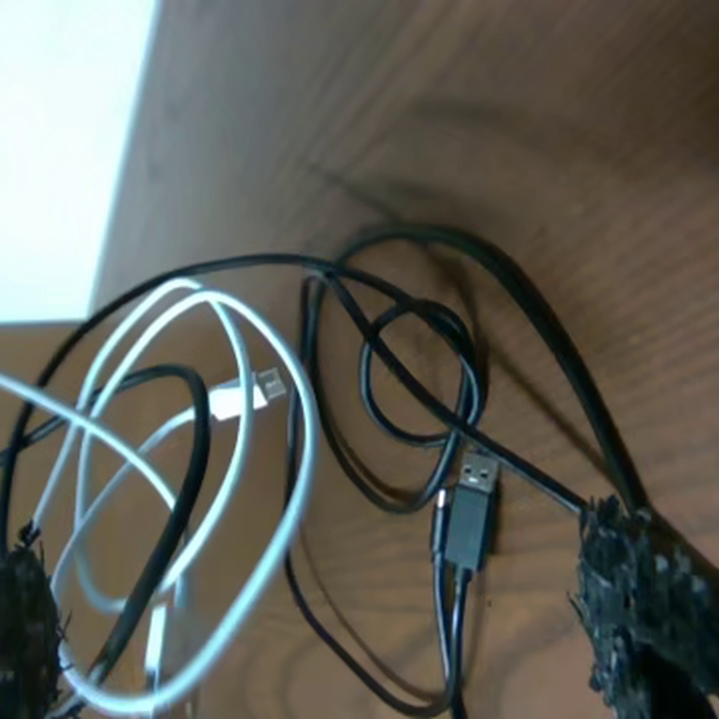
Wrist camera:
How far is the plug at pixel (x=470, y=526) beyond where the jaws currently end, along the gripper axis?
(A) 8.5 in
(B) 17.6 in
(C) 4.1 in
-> C
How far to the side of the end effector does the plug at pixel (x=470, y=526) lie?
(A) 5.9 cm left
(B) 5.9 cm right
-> B
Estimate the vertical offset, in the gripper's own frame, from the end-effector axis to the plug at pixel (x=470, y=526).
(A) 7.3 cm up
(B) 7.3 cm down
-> B
